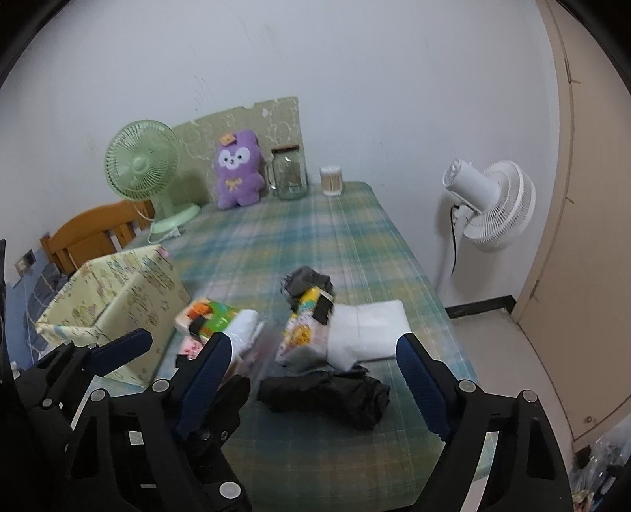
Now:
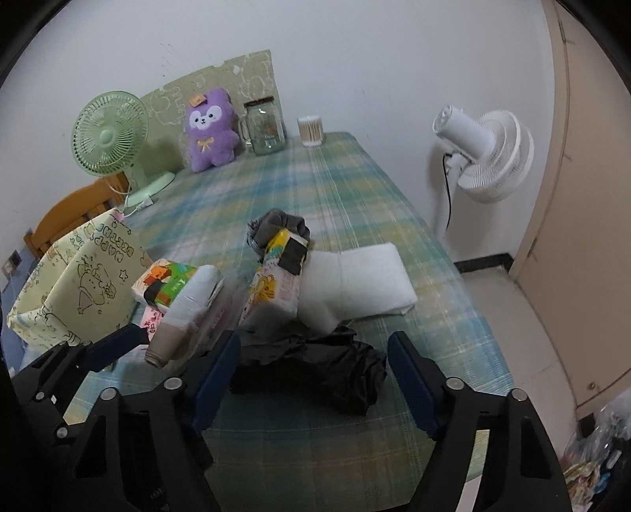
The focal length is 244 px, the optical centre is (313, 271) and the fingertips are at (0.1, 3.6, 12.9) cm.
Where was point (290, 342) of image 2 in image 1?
[321, 375]
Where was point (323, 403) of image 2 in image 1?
[341, 421]
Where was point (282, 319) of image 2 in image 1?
[313, 358]
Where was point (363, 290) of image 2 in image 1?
[375, 338]
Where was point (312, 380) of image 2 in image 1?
[334, 403]
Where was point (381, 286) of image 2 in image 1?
[389, 335]
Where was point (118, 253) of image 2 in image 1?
[162, 286]
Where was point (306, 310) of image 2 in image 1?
[331, 352]
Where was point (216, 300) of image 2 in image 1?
[257, 339]
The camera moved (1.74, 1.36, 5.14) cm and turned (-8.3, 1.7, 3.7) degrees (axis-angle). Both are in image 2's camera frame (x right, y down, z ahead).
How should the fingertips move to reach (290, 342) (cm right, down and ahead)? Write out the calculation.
Match in image 1: (321, 375)
Lens distortion: small
Corrected for the turn = (321, 375) rotated by (8.3, -1.7, -3.7) degrees = (319, 335)
Shift in x = 319 - 290 = 29 px
Pixels from centre = 319 - 313 = 6 px
Depth = (focal length · move right - pixels from centre · move ahead) / shift = (244 · 1.74 - 6 · 5.14) / 29 = (424.56 - 30.84) / 29 = 393.72 / 29 = 13.6 cm
Right of the camera = (x - centre x) · depth / focal length = (290 - 313) · 13.6 / 244 = -1.3 cm
Down from the camera = (y - centre y) · depth / focal length = (342 - 271) · 13.6 / 244 = 4.0 cm
From the fingertips = (right, down, depth) - fingertips = (-1.3, 4.0, 13.6) - (0.1, 3.6, 12.9) = (-1.4, 0.4, 0.7) cm
Between the fingers? maybe
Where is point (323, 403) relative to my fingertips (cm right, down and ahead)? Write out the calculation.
Match in image 1: (341, 421)
Lens distortion: too large to triangulate
Depth by eye ≈ 12.9 cm
Right of the camera ≈ 0.6 cm
Down from the camera ≈ 7.8 cm
From the fingertips = (right, down, depth) - fingertips = (0.6, 7.8, 12.9) - (0.1, 3.6, 12.9) = (0.5, 4.2, 0.0) cm
Between the fingers? no
